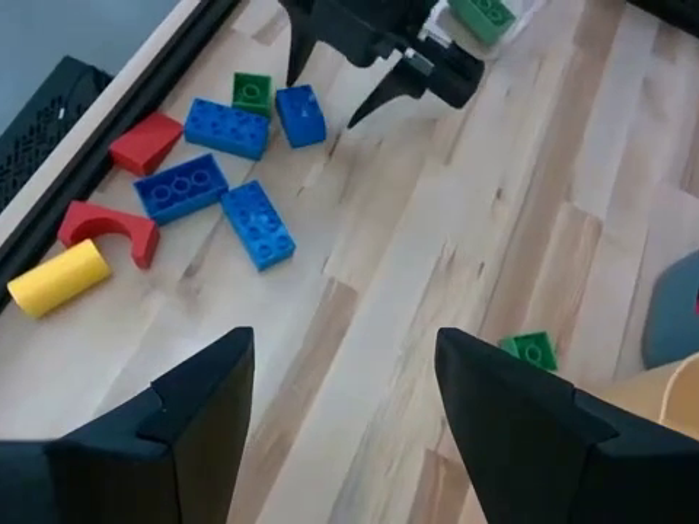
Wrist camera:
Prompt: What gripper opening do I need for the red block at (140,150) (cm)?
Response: From the image, the width of the red block at (140,150) is estimated at 3.4 cm.

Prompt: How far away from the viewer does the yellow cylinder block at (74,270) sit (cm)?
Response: The yellow cylinder block at (74,270) is at a depth of 32.0 cm.

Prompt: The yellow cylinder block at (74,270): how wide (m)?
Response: The real width of the yellow cylinder block at (74,270) is roughly 0.030 m.

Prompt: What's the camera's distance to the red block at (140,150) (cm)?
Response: The distance from the camera to the red block at (140,150) is 36.0 cm.

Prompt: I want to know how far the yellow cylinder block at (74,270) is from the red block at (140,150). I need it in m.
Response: The real-world distance between the yellow cylinder block at (74,270) and the red block at (140,150) is approximately 0.105 m.

